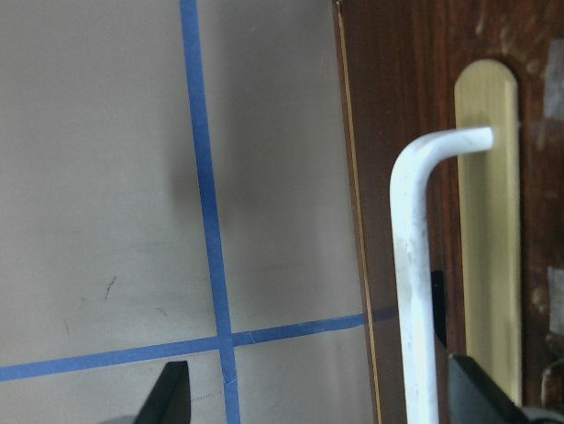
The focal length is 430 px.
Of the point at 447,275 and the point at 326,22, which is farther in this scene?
the point at 326,22

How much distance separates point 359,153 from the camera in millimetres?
294

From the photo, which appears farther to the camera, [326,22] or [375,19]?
[326,22]

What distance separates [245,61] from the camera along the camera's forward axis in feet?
0.927

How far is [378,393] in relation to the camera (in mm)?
334

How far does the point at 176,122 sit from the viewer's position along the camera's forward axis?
282 millimetres

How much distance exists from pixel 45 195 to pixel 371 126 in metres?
0.213

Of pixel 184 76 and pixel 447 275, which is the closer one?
pixel 447 275

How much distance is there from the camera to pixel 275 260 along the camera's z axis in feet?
1.026

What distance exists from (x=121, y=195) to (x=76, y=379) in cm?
13.6

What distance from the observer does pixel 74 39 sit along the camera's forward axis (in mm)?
263

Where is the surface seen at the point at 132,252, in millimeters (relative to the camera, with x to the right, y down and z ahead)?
(-103, 28, 296)

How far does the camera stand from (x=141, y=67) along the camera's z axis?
27.2 cm

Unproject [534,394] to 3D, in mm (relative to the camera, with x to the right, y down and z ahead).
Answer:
(98, 71, 165)

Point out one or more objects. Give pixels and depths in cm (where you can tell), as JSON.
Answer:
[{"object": "long round-ended brass plate", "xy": [486, 223], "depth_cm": 16.8}, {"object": "drawer", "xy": [400, 77]}, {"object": "bent white bar handle", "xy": [413, 286], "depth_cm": 15.4}]

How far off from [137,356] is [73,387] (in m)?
0.049

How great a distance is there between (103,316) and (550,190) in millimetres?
279

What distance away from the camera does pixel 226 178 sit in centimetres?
29.5
